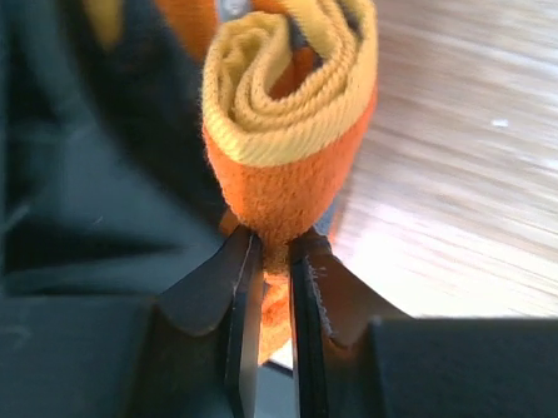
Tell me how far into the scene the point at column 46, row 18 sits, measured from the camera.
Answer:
3.9 in
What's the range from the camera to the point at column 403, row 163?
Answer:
6.3 in
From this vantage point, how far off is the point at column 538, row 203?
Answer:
5.9 in
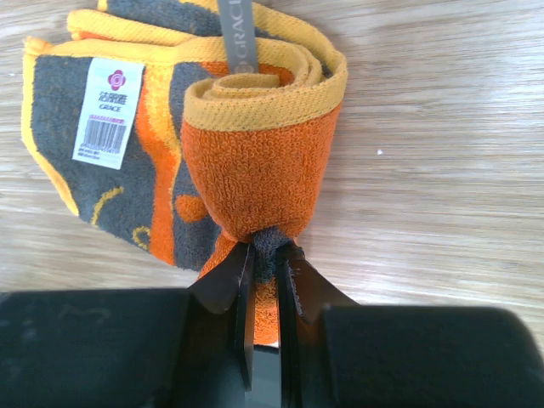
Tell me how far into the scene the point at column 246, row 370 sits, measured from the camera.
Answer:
3.5 in
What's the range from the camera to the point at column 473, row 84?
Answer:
4.8 in
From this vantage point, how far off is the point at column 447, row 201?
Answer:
5.8 in
